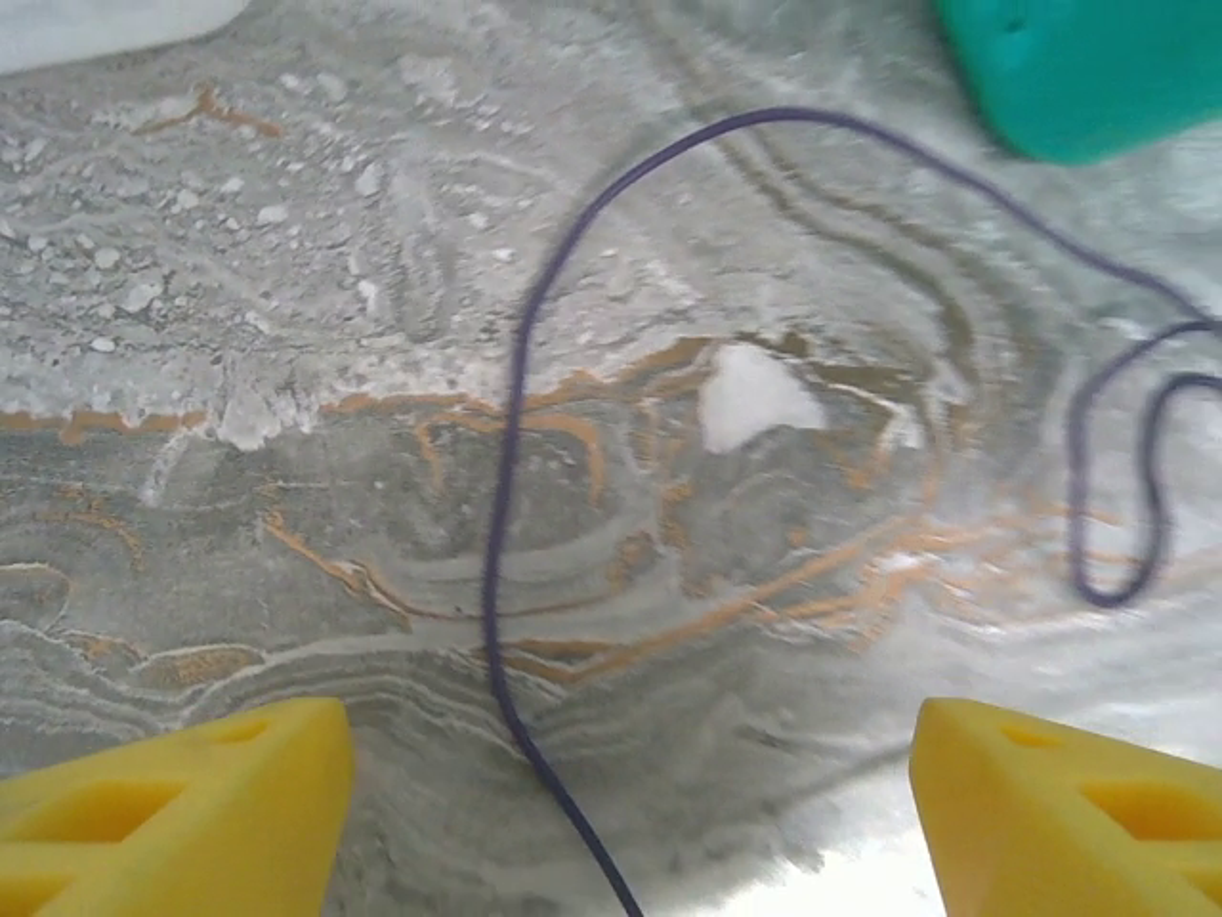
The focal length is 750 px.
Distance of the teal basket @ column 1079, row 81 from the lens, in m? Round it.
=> about 0.11 meters
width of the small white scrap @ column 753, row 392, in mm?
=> about 18 millimeters
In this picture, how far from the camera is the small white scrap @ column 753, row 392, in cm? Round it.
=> about 13 centimeters
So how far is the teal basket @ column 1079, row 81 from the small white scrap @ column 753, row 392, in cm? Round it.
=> about 7 centimeters
